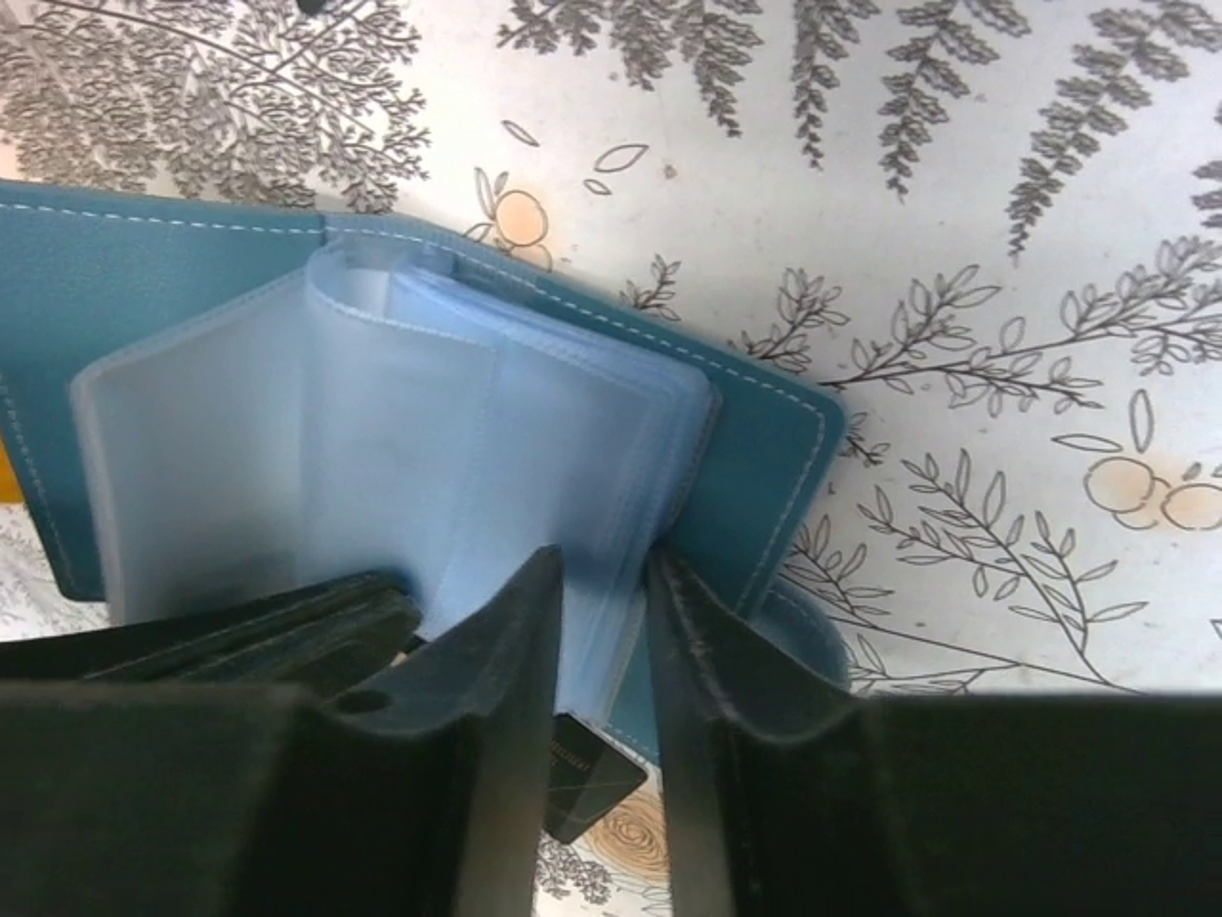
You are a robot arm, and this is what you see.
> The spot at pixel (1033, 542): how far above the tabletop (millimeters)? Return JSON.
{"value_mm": 0}
